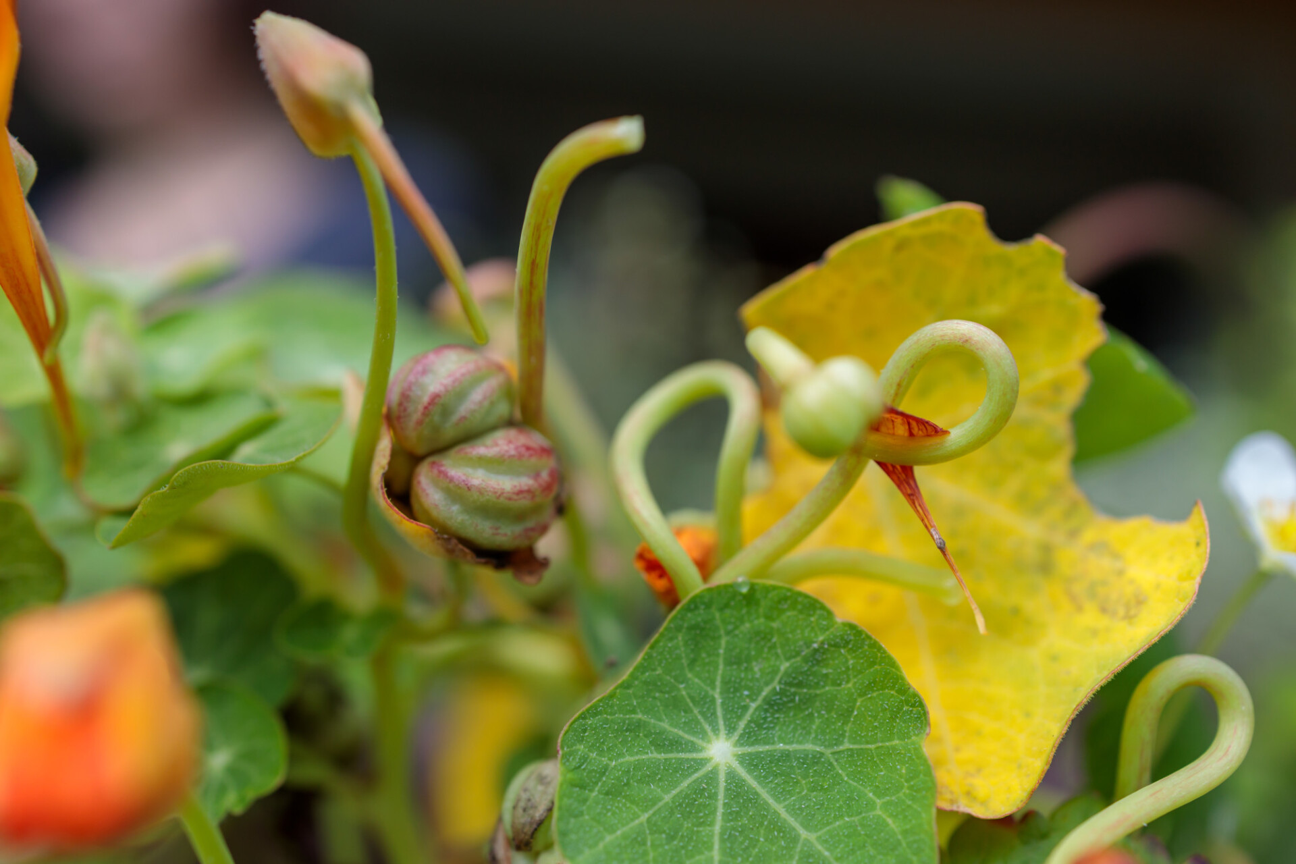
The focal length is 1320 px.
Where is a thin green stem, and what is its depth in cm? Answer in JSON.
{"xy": [373, 385], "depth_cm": 8.0}
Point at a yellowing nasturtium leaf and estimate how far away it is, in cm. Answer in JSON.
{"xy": [981, 500], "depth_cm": 9.4}
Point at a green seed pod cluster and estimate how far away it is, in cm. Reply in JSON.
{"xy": [470, 452], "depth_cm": 8.2}
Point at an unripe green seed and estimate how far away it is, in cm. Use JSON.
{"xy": [490, 490], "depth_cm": 8.1}
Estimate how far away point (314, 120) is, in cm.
7.1
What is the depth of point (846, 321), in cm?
9.4
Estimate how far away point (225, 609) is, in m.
0.106
